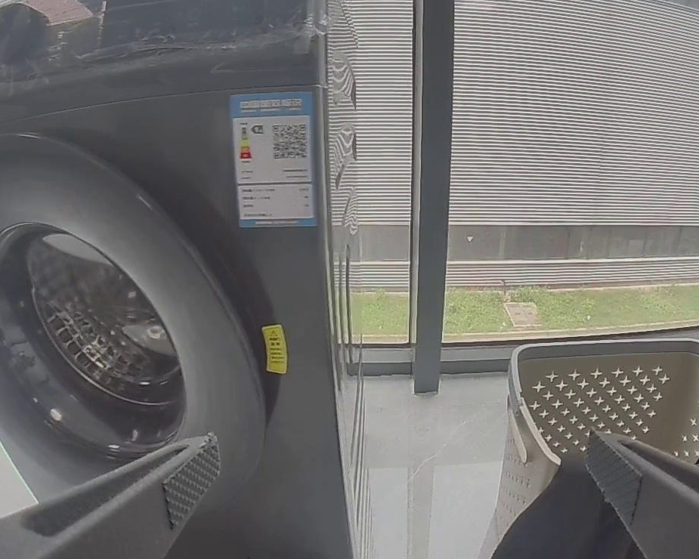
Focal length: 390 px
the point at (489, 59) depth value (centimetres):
81
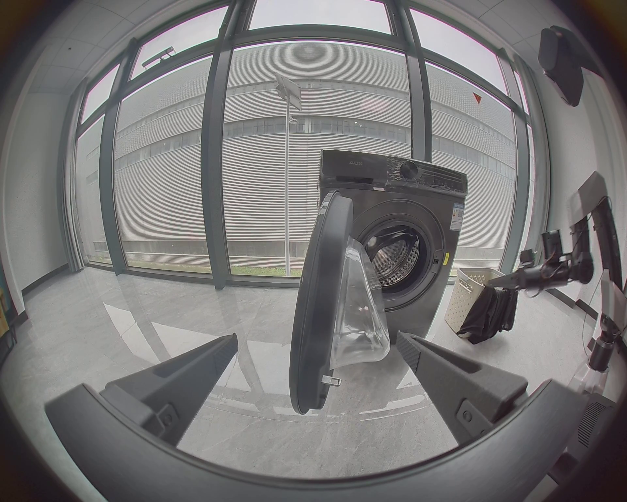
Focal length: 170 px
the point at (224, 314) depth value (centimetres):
94
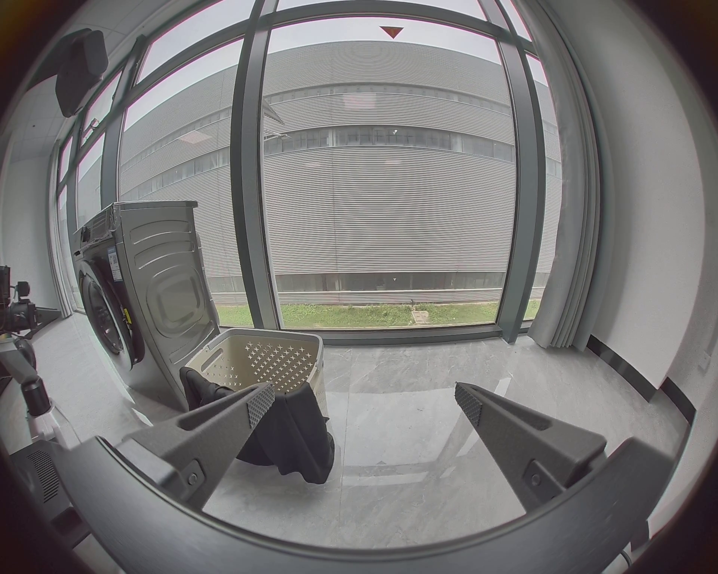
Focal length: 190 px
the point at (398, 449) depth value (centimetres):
52
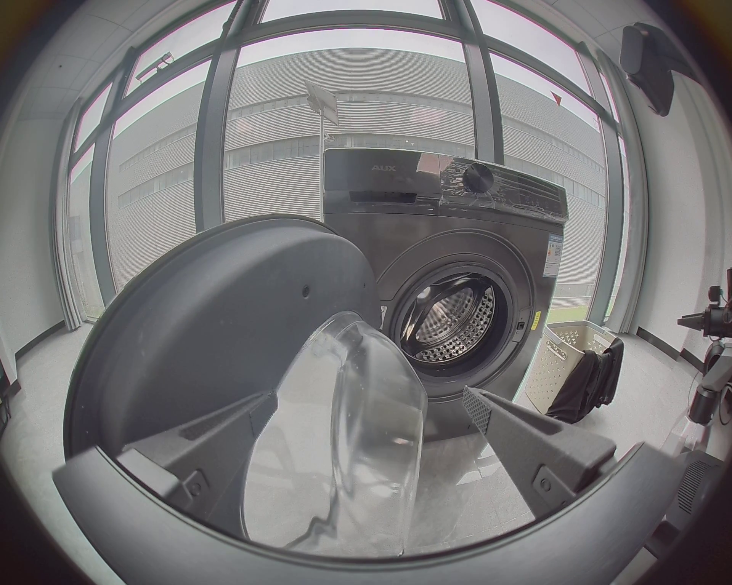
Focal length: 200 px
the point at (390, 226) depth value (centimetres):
35
